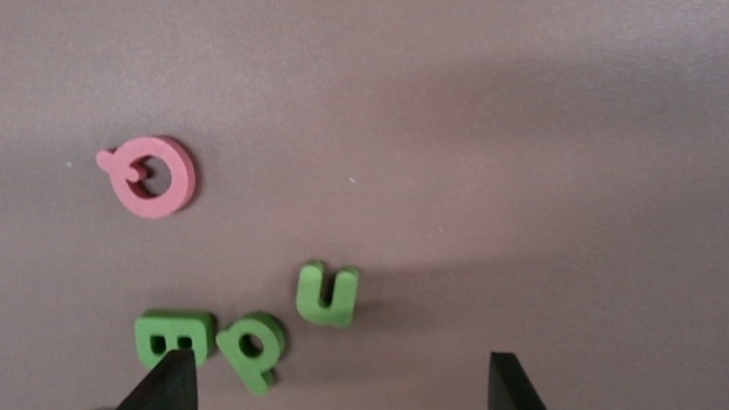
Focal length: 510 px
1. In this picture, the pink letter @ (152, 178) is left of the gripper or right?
left
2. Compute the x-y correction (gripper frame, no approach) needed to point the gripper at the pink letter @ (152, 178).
8 cm left / 6 cm up
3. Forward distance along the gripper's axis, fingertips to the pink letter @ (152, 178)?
5 cm
